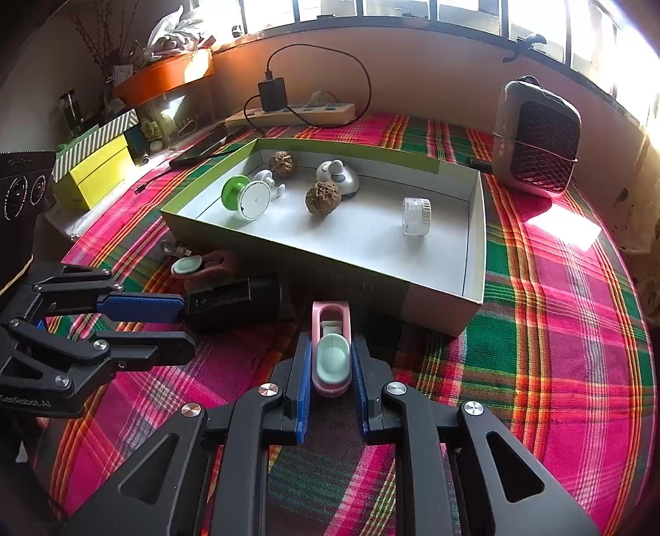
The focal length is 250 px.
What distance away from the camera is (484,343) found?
12.3 cm

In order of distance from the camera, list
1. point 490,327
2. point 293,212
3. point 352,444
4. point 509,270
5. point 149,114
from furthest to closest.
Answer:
point 149,114
point 293,212
point 509,270
point 490,327
point 352,444

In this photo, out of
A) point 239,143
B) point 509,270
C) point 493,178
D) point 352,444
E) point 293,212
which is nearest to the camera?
point 352,444

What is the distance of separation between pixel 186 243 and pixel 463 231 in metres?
0.232

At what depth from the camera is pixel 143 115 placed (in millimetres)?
396

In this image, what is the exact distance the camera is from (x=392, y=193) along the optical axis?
0.217 m

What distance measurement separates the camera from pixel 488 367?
0.115m

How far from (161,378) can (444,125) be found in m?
0.539

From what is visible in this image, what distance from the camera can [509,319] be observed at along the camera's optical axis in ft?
0.429

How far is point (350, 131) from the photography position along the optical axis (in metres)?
0.346

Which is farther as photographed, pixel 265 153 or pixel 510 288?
pixel 265 153

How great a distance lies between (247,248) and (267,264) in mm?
16

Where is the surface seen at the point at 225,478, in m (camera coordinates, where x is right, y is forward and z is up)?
(-0.024, 0.042, -0.048)

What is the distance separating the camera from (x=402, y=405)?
0.231 ft

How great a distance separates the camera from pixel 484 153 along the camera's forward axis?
11.79 inches

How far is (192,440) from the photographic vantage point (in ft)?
0.171

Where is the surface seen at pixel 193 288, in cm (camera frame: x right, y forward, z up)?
(-9.2, 15.7, -0.8)

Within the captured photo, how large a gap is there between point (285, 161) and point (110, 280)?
18.9 cm

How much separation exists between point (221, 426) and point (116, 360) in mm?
63

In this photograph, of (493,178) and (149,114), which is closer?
(493,178)

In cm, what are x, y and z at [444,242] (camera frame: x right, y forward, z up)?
(8.7, 17.6, 2.6)

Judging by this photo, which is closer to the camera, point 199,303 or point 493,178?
point 199,303
